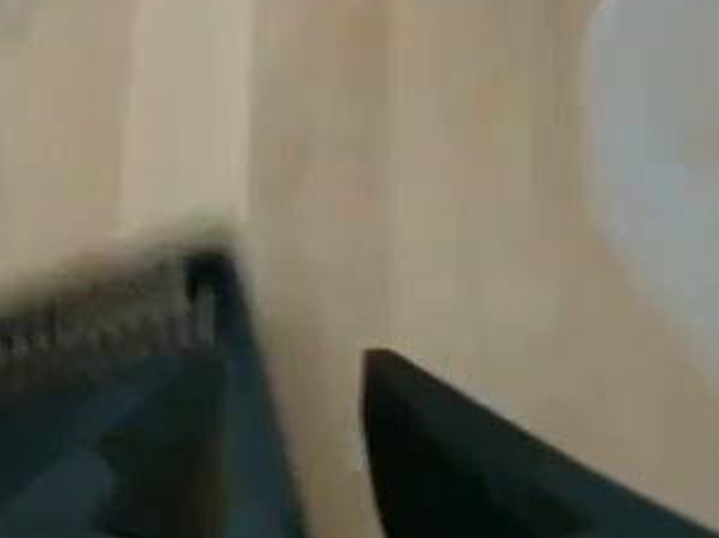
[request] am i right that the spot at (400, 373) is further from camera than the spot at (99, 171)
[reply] no
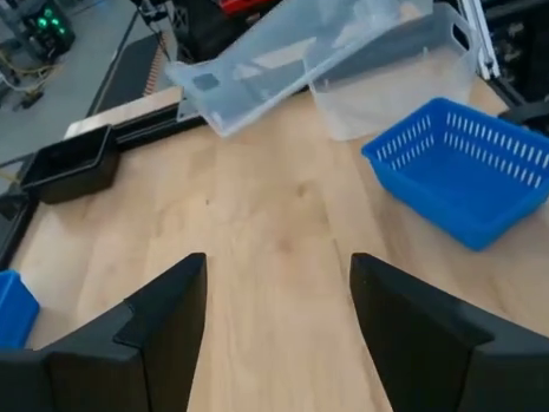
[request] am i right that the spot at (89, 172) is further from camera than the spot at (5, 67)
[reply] no
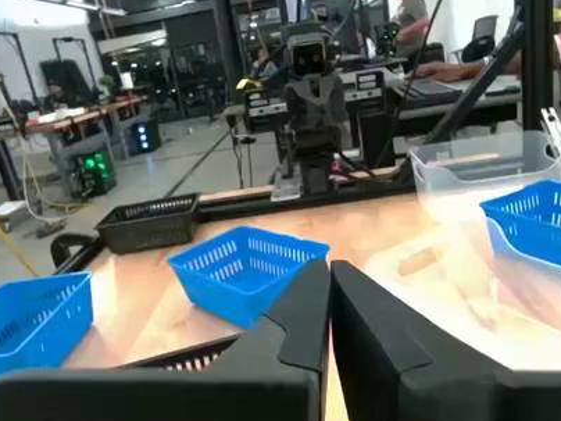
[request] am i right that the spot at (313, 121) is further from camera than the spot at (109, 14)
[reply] no
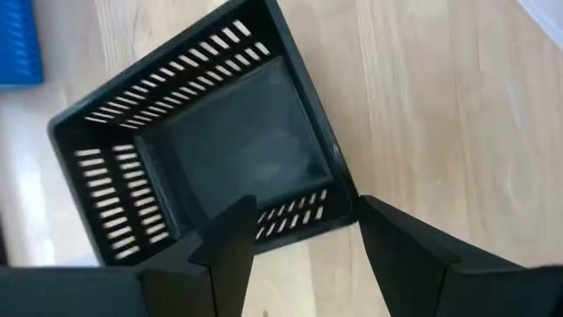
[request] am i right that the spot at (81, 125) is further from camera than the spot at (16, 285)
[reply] yes
